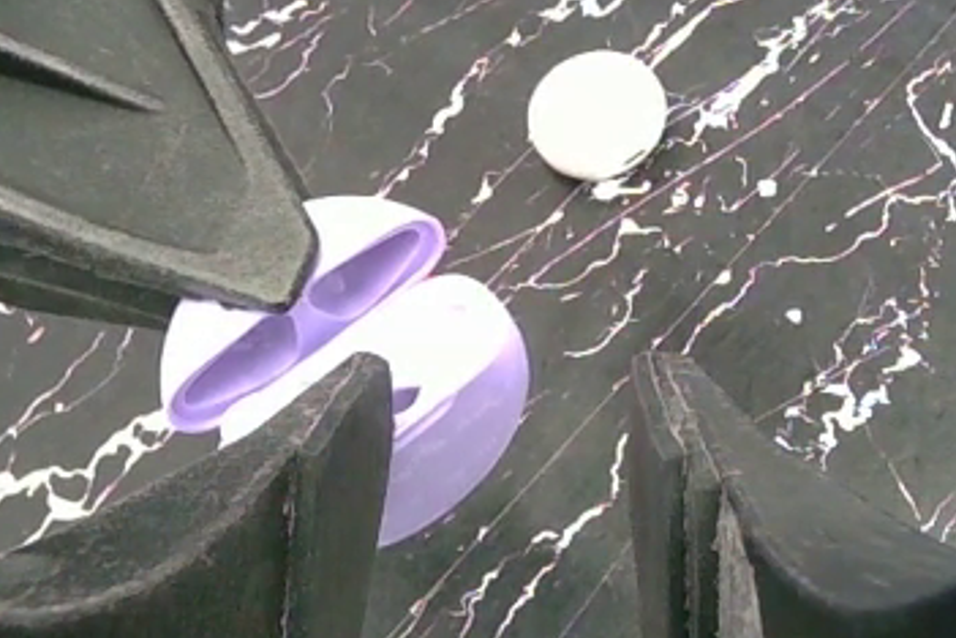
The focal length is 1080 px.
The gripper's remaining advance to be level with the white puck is 199 mm.
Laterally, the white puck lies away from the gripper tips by 23 mm right.
